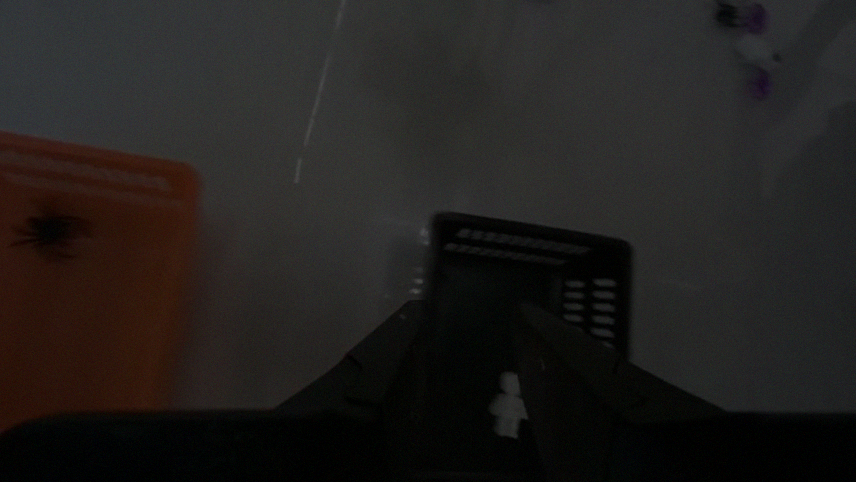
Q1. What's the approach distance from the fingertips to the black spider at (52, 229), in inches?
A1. approximately 4 inches

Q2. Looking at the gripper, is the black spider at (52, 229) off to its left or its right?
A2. left

